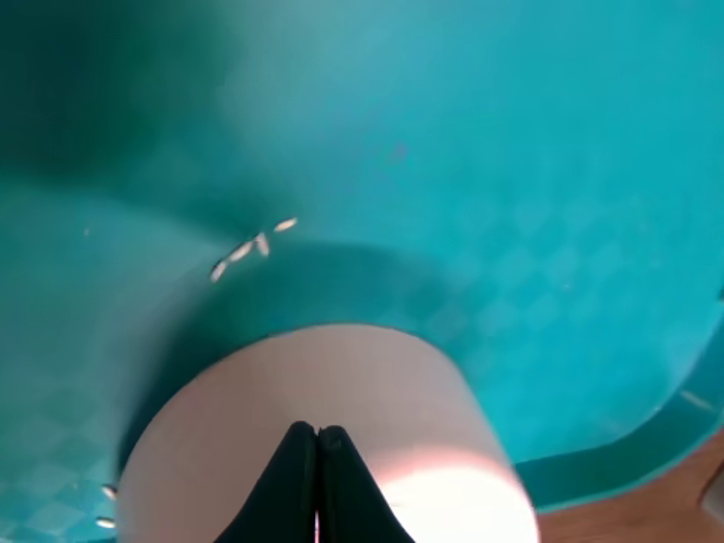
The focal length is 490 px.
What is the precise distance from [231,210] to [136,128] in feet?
0.086

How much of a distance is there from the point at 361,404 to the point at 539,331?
0.267 feet

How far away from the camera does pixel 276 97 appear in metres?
0.102

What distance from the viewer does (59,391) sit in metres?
0.116

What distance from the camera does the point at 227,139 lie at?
0.335ft

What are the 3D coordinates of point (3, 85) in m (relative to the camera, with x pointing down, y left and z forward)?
(-0.034, 0.065, 0.083)

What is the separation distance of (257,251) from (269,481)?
2.42 inches

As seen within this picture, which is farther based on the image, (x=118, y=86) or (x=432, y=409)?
(x=432, y=409)

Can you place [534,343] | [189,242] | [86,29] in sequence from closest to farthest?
[86,29]
[189,242]
[534,343]

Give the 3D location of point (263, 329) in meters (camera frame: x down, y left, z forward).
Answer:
(0.016, 0.027, 0.129)

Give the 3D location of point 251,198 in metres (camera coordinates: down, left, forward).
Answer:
(-0.017, 0.026, 0.110)

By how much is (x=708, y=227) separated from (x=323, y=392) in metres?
0.143

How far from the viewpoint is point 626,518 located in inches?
11.07

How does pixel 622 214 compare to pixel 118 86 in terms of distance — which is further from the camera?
pixel 622 214

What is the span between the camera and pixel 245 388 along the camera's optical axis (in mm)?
118

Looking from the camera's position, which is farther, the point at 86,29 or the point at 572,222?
the point at 572,222

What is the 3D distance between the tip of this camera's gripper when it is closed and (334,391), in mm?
22

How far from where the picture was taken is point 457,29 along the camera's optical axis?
0.109 meters

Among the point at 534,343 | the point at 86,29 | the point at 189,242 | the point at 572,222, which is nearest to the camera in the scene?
the point at 86,29

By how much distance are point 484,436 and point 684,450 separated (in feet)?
0.468

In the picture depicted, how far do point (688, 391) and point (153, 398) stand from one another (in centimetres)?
21.5

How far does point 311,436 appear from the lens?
3.36 inches

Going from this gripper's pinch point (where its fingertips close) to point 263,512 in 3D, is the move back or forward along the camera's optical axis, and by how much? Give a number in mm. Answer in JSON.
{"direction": "back", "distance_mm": 35}

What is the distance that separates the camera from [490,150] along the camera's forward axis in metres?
0.127

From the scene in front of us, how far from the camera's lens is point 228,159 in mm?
104

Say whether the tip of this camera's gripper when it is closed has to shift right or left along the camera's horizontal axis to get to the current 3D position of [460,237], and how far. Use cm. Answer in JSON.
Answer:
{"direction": "right", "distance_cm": 3.6}

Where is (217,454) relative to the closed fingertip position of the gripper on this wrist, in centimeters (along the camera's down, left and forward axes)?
(0.7, 2.3, 1.2)
